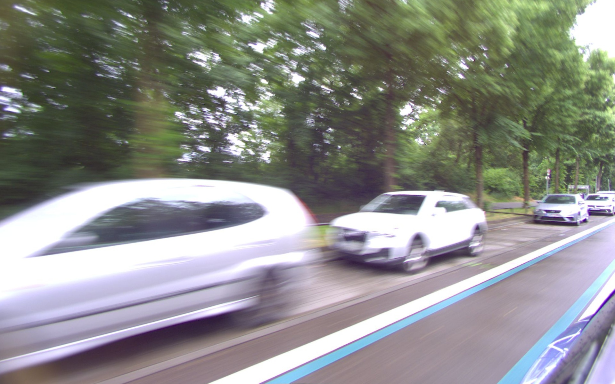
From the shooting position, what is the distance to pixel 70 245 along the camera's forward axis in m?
3.62

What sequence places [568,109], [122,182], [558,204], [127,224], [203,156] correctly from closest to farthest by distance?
[122,182] → [127,224] → [203,156] → [558,204] → [568,109]

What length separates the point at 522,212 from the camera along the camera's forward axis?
18.6 metres

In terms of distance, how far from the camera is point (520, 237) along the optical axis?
10.3 m

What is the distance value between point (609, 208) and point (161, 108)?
27283 mm

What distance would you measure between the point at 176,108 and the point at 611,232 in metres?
15.1

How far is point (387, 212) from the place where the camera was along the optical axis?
6.53m

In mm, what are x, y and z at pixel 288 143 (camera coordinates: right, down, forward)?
(-885, -2623, 19177)

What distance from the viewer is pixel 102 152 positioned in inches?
514

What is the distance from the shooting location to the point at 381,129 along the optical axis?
15420 millimetres

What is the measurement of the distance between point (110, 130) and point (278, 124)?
11.5 metres

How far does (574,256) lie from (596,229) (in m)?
7.57

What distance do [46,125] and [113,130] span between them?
4933mm

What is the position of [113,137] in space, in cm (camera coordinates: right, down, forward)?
(-631, -163, 1057)

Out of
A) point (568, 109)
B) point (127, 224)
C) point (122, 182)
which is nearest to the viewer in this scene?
point (122, 182)

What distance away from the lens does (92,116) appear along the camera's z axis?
501 inches

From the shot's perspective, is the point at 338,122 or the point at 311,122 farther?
the point at 338,122

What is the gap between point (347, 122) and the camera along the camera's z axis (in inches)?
588

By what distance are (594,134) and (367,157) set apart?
20.8 meters

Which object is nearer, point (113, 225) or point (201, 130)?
point (113, 225)

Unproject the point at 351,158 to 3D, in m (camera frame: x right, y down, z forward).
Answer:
(3.30, -1.95, 21.95)

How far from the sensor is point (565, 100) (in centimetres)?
1749

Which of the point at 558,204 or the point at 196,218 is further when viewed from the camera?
the point at 558,204
